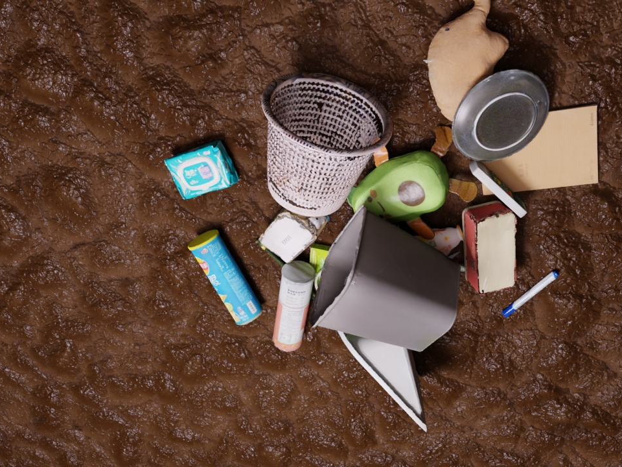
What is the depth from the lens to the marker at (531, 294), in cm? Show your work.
Opposite edges: (502, 315), (558, 271)
Real size across the line of sight ≈ 14.6 cm
Size in pixels = sqrt((558 - 502)^2 + (315 - 271)^2) = 71 px
Focal length ≈ 590 px
Distance = focal length * real size / size in pixels = 590 * 14.6 / 71 = 121.3 cm
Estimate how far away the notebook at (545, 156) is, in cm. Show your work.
Opposite edges: (485, 162), (597, 162)
Real size across the line of sight ≈ 20.5 cm
Size in pixels = 597 - 485 = 112 px
Distance = focal length * real size / size in pixels = 590 * 20.5 / 112 = 108.0 cm
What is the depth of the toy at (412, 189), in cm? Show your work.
Opposite edges: (348, 196), (447, 150)
Real size across the line of sight ≈ 20.7 cm
Size in pixels = sqrt((447 - 348)^2 + (196 - 150)^2) = 109 px
Distance = focal length * real size / size in pixels = 590 * 20.7 / 109 = 112.0 cm
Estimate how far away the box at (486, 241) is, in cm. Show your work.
Opposite edges: (487, 202), (494, 291)
Real size across the line of sight ≈ 17.2 cm
Size in pixels = sqrt((494 - 487)^2 + (291 - 202)^2) = 89 px
Distance = focal length * real size / size in pixels = 590 * 17.2 / 89 = 114.0 cm
